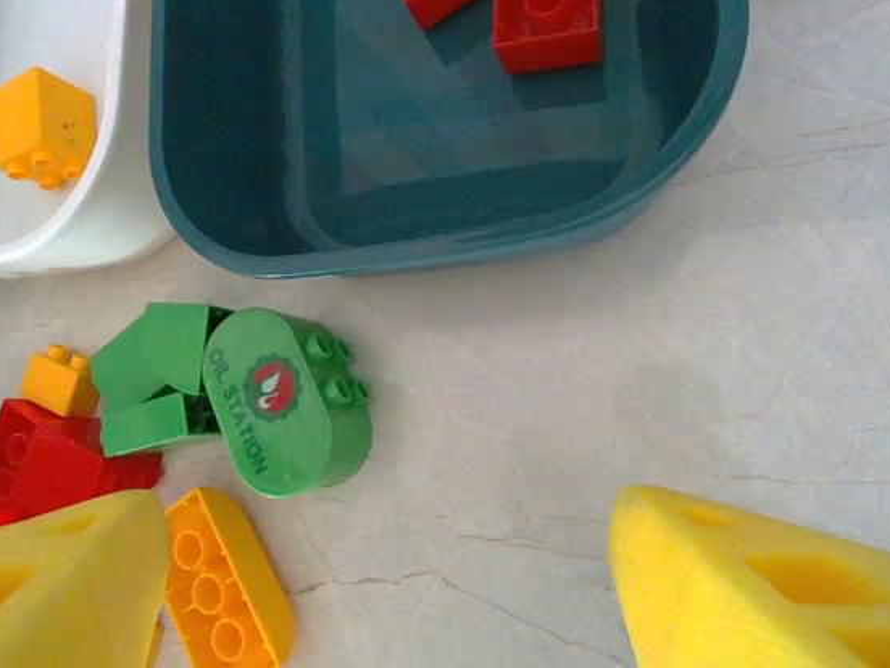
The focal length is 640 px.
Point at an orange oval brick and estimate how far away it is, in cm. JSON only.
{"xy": [226, 599], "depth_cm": 20.8}
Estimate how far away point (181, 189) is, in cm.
19.3
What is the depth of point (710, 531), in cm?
7.4
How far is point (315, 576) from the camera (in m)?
0.221
